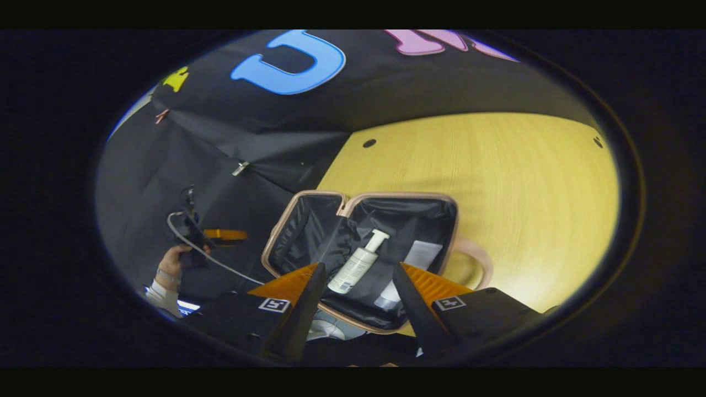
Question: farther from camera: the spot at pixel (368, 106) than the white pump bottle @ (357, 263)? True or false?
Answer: true

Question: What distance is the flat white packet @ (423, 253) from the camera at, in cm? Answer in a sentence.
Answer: The camera is separated from the flat white packet @ (423, 253) by 27.2 centimetres.

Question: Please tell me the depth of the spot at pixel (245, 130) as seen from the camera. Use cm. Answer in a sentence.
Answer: The spot at pixel (245, 130) is at a depth of 38.9 centimetres.

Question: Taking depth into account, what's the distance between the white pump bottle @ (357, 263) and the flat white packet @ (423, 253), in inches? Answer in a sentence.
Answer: The distance separating the white pump bottle @ (357, 263) and the flat white packet @ (423, 253) is roughly 5.1 inches.

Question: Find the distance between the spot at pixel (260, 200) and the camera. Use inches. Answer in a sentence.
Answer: In this image, the depth of the spot at pixel (260, 200) is roughly 25.7 inches.

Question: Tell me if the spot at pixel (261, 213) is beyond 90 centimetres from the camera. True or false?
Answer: false

